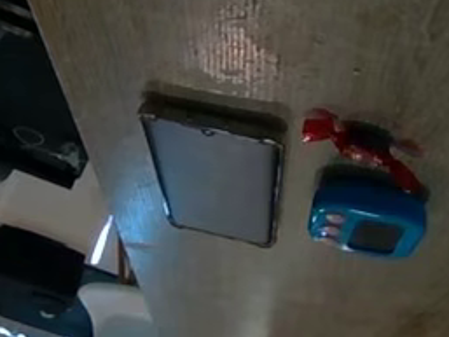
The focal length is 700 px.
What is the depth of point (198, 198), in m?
0.411
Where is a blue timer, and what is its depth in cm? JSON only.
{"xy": [360, 213], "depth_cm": 35.2}
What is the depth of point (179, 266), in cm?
58.3
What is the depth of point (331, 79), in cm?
29.3
